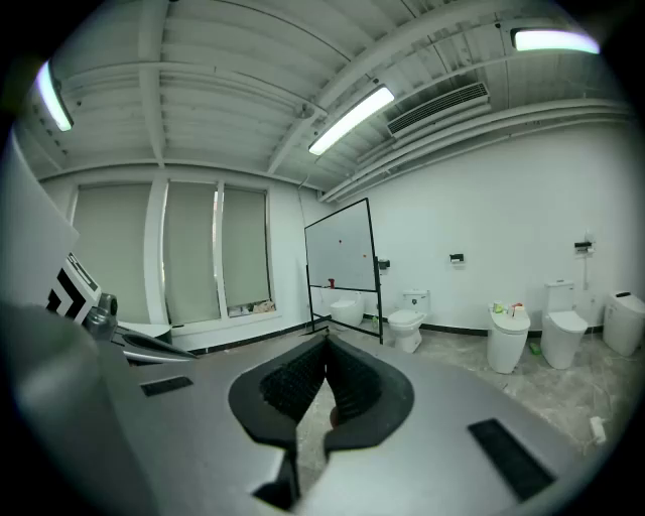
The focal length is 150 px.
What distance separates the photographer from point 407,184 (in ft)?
7.34

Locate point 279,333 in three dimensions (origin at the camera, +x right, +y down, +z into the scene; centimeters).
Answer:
(-80.4, 126.0, 239.2)

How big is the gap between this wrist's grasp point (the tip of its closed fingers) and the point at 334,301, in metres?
3.31

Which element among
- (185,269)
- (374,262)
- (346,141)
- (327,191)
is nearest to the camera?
(374,262)

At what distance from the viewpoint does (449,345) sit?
146.5 cm

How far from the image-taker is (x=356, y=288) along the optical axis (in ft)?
5.28

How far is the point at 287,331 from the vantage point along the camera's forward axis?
2487 mm

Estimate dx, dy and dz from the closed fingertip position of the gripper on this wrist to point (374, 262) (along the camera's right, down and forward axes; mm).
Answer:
(457, -21, 1302)

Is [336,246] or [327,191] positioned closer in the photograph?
[336,246]

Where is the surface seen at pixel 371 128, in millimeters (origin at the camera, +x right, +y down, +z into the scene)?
(653, -1923, 1789)

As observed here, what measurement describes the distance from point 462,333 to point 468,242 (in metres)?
1.27

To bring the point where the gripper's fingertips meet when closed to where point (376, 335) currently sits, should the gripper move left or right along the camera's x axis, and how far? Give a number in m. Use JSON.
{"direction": "right", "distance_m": 0.503}

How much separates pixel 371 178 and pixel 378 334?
2.69 meters

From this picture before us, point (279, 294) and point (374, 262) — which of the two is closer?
point (374, 262)

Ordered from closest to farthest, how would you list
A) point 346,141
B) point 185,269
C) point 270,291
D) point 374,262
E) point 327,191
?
point 374,262
point 185,269
point 346,141
point 270,291
point 327,191

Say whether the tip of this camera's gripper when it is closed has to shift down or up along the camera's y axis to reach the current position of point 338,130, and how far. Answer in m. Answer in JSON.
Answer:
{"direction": "up", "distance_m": 1.547}

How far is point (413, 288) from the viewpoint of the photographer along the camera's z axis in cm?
223.3

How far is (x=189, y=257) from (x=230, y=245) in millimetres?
652

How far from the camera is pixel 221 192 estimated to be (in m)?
2.13

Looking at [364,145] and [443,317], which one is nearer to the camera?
[443,317]

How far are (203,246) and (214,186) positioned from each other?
1030 millimetres

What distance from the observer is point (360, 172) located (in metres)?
2.35

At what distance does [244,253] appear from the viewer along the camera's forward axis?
92.97 inches

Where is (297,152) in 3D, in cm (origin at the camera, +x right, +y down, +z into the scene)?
(-48.2, -177.2, 221.1)

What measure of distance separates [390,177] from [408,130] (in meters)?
0.97

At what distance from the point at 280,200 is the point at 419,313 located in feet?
9.63

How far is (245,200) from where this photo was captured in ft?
7.99
